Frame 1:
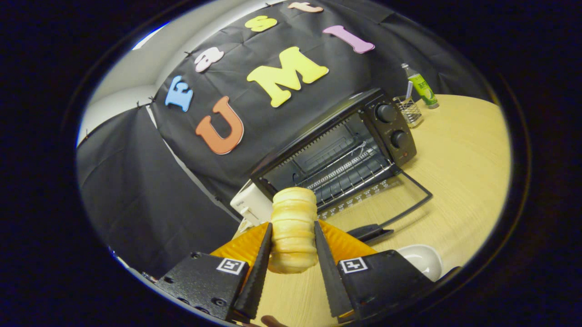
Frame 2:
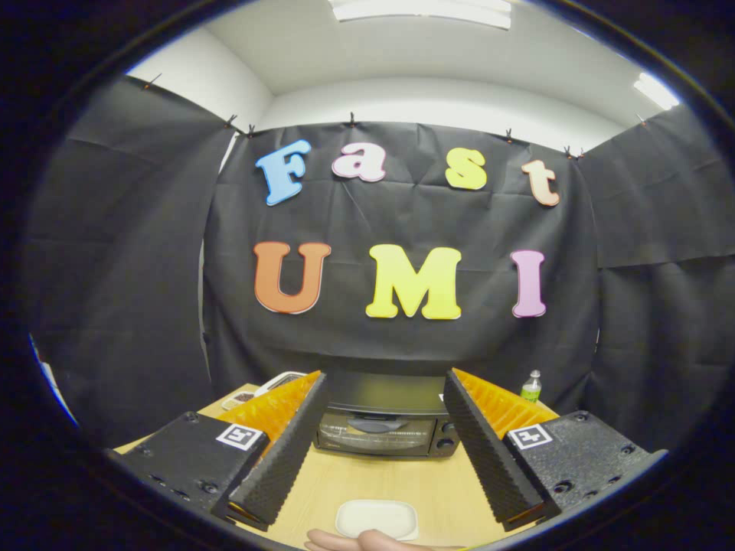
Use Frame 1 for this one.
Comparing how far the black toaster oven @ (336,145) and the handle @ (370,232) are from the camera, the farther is the black toaster oven.
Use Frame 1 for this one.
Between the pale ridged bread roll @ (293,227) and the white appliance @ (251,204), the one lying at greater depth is the white appliance.
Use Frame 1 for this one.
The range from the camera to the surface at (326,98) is 22.9 inches.
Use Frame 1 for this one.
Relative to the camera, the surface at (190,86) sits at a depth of 26.1 inches.
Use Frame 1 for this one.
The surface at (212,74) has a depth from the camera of 24.6 inches.
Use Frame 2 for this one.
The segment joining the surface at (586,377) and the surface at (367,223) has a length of 50.6 inches.
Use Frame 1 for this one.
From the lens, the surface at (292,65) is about 22.2 inches away.
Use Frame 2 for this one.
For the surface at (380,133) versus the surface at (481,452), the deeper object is the surface at (380,133).
